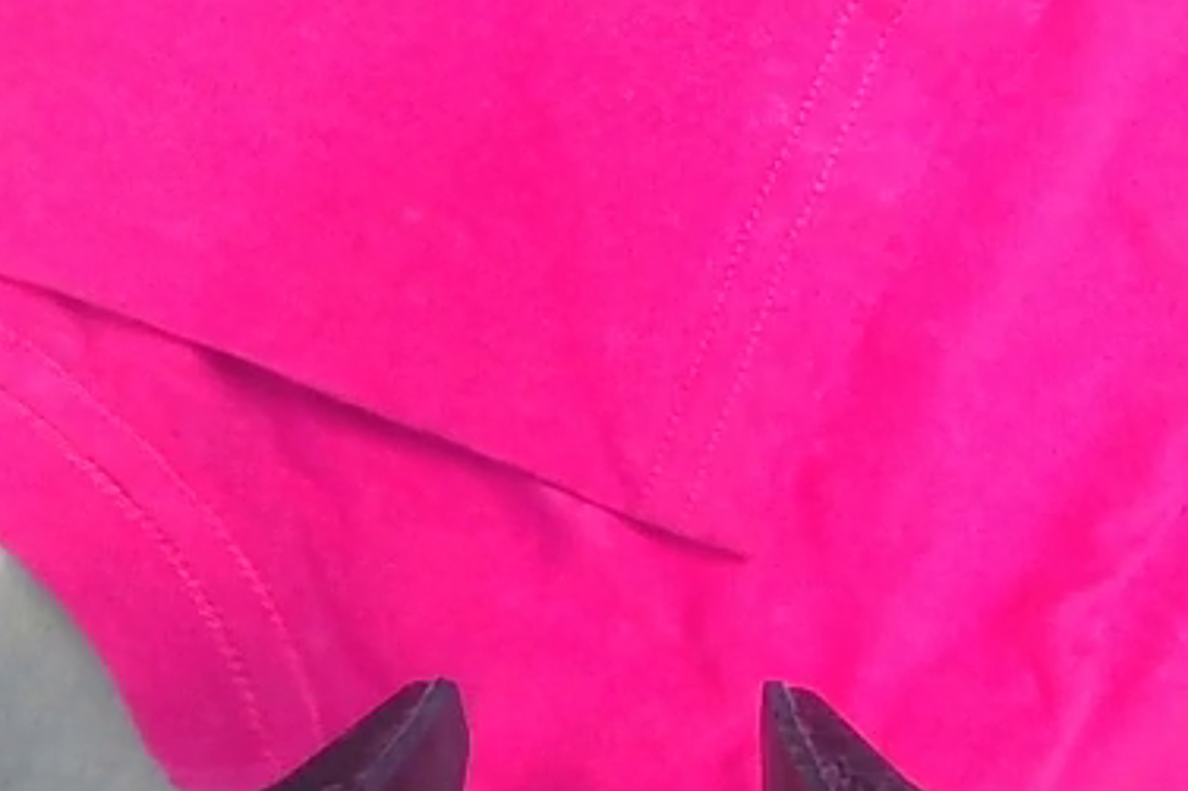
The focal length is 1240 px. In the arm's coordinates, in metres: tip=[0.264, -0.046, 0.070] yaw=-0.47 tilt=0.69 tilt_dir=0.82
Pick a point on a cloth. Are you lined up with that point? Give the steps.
Cloth: pixel (1009, 272)
Where the gripper would land if lowered straight down: (546, 595)
Gap right in the picture ≈ 0.082 m
Gap up in the picture ≈ 0.052 m
Picture right, in the arm's axes = (cos(yaw), sin(yaw)) = (cos(-0.47), sin(-0.47)) = (0.892, -0.453)
Picture up, in the arm's axes = (-sin(yaw), cos(yaw)) = (0.453, 0.892)
Move = gap right · picture right + gap up · picture up = 0.082 · (0.892, -0.453) + 0.052 · (0.453, 0.892) = (0.097, 0.009) m
New position = tip + move = (0.264, -0.046) + (0.097, 0.009) = (0.361, -0.037) m
Distance to move = √(0.097² + 0.009²) = 0.097 m
Lined up (within 0.02 m)? 0.097 ≥ 0.02, so no
